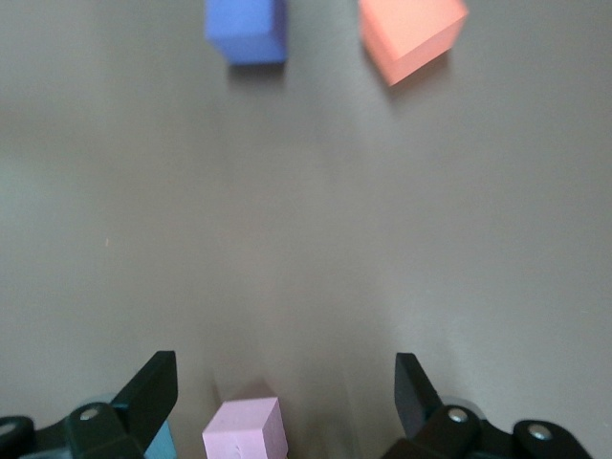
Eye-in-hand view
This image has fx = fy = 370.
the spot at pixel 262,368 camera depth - 401 millimeters.
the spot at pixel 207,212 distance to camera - 397 millimeters.
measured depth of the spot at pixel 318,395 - 394 millimeters.
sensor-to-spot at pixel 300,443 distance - 401 millimeters.
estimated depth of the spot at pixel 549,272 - 348 millimeters.
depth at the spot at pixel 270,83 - 376 millimeters.
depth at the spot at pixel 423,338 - 372 millimeters.
